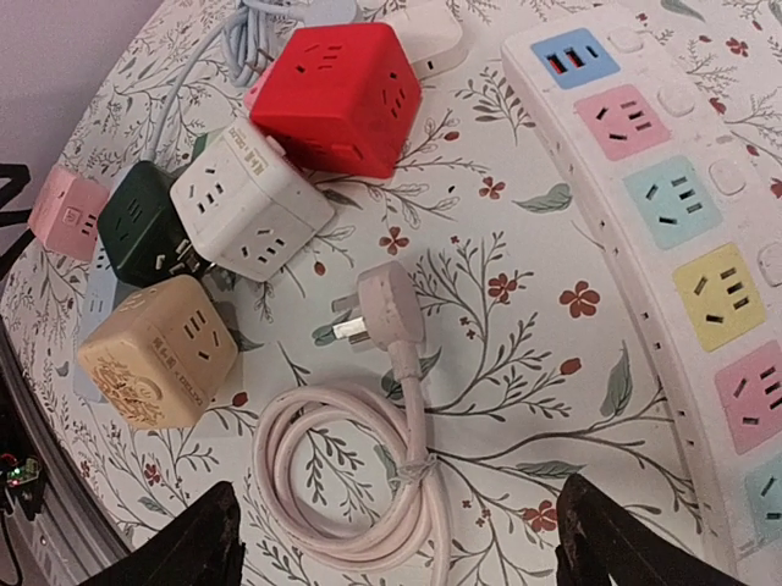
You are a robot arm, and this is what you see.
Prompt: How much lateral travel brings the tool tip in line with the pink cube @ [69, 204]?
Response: About 0.245 metres to the left, I think.

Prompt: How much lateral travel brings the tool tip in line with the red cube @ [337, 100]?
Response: About 0.024 metres to the left, I think.

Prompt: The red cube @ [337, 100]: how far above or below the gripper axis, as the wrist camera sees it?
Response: That's 0.092 metres up, gripper frame.

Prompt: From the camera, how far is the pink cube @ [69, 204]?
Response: Around 0.245 metres.

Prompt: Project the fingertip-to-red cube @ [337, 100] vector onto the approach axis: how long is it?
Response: 0.120 metres in the pointing direction.

